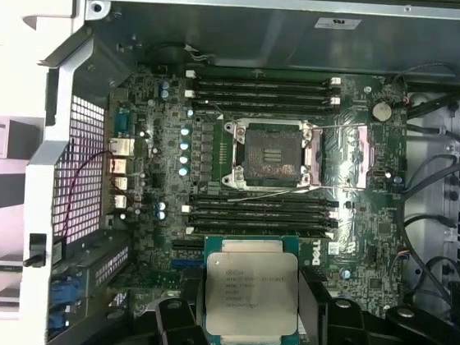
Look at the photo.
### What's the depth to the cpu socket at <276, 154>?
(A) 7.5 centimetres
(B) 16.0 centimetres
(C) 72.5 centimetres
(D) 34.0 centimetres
(D) 34.0 centimetres

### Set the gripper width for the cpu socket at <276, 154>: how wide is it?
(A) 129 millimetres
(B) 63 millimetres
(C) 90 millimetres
(C) 90 millimetres

